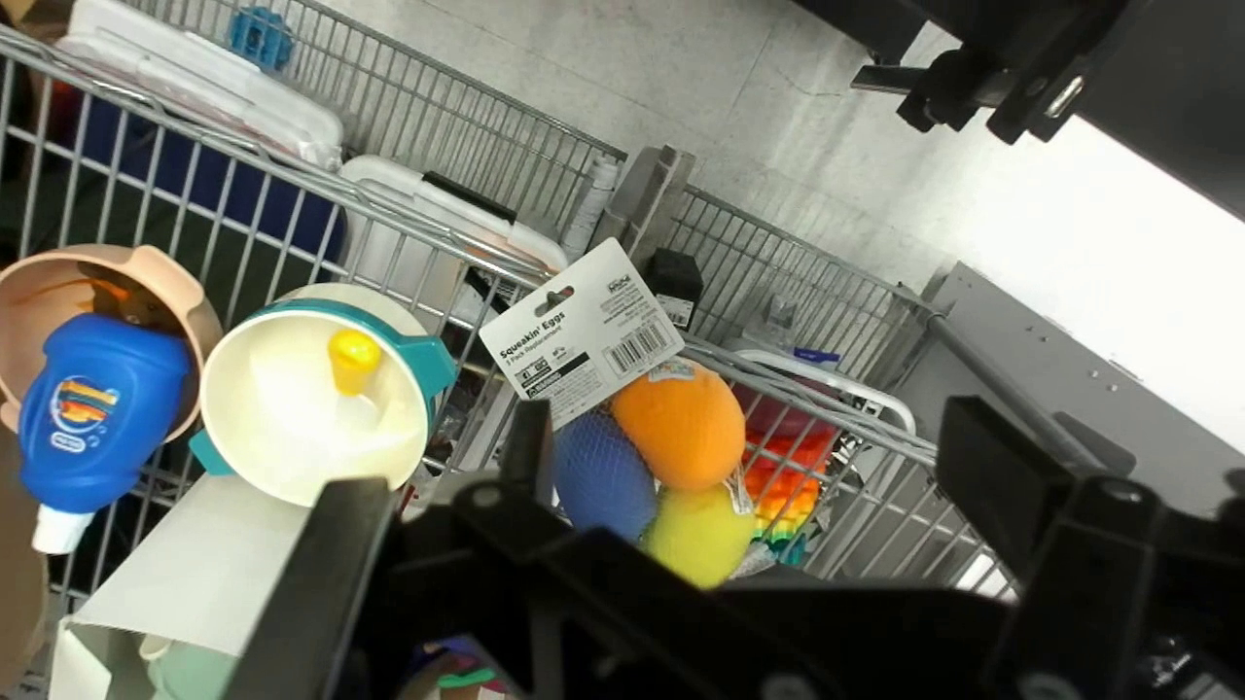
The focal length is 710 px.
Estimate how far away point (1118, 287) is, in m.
1.133
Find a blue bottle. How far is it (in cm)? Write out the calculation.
Position in the image: (101, 402)
Endpoints: (46, 552), (131, 325)
Size in the image = sqrt((131 - 46)^2 + (552 - 325)^2) = 242 px
True size: about 12.9 cm
Depth = focal length * true size / size in the image = 710 * 12.9 / 242 = 37.8 cm
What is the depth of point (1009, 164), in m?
1.073
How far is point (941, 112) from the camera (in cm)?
38.7
